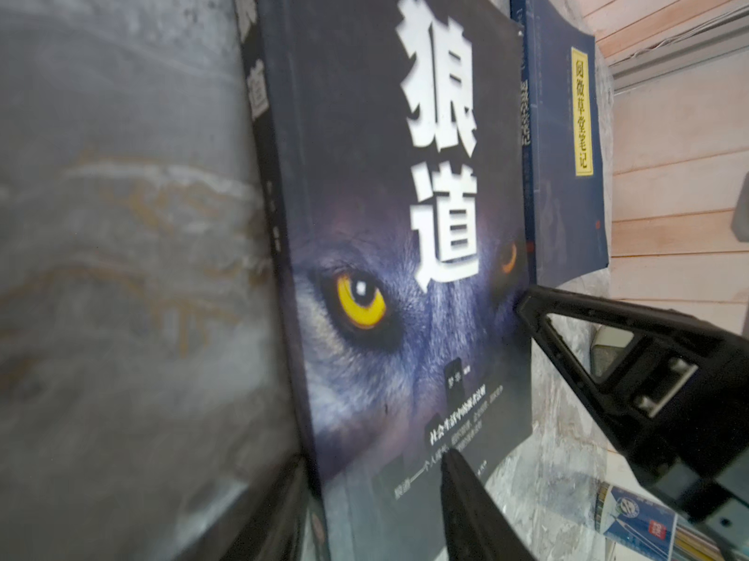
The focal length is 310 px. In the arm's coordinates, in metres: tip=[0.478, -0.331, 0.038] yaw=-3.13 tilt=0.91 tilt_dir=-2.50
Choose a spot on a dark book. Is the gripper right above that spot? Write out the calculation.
Dark book: at (381, 84)
Going straight down, the gripper lands at: (364, 458)
Error right in the image ≈ 0.002 m
Error up in the image ≈ 0.109 m
Image right, in the arm's axes = (cos(yaw), sin(yaw)) = (cos(-3.13), sin(-3.13)) = (-1.000, -0.012)
Image up, in the arm's axes = (-sin(yaw), cos(yaw)) = (0.012, -1.000)
Move = error right × image right + error up × image up = 0.002 × (-1.000, -0.012) + 0.109 × (0.012, -1.000) = (-0.001, -0.109) m
Target = tip + move = (0.478, -0.331) + (-0.001, -0.109) = (0.477, -0.440) m
Length of the move = √((-0.001)² + (-0.109)²) = 0.109 m
Lined up (within 0.02 m)? 0.109 ≥ 0.02, so no
